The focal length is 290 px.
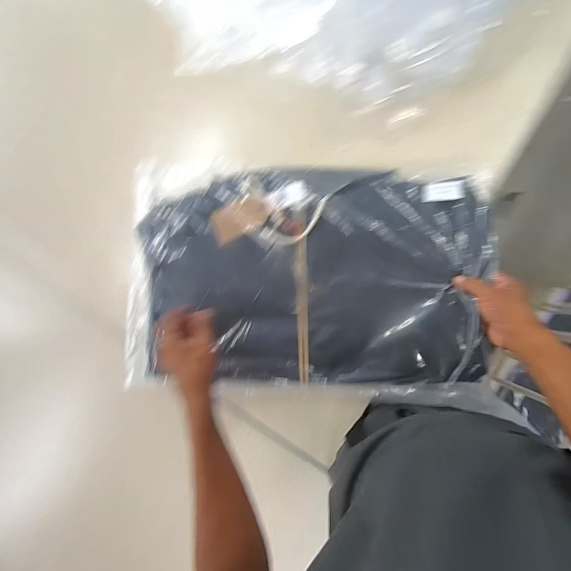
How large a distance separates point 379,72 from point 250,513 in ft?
2.32

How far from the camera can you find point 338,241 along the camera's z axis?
18.97 inches

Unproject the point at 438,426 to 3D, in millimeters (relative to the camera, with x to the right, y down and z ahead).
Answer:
(196, 180, 369)

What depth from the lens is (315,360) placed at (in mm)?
488

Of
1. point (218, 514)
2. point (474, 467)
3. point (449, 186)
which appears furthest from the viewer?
point (449, 186)

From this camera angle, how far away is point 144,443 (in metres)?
0.97

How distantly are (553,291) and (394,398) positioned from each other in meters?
1.00

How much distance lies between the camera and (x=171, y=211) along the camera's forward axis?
1.691 ft

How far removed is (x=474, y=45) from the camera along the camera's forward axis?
46.9 centimetres

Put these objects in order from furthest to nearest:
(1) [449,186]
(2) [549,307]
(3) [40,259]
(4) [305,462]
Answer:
(2) [549,307], (3) [40,259], (4) [305,462], (1) [449,186]

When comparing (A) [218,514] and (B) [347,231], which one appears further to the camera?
(B) [347,231]

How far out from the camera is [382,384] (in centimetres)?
46.7

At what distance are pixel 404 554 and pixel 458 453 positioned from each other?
137mm

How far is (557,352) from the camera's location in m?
0.33

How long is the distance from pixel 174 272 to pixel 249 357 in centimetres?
20.6

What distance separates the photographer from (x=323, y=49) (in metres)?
0.50

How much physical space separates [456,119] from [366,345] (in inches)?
17.28

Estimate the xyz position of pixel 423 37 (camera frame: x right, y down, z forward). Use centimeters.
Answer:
(23.1, -41.4, 48.1)

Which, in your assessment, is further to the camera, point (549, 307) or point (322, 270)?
point (549, 307)

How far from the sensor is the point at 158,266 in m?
0.52

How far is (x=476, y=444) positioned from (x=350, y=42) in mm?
621

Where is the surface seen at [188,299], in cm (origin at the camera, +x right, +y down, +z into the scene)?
(-17.7, 2.5, 52.4)

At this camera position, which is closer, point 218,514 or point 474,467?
point 474,467
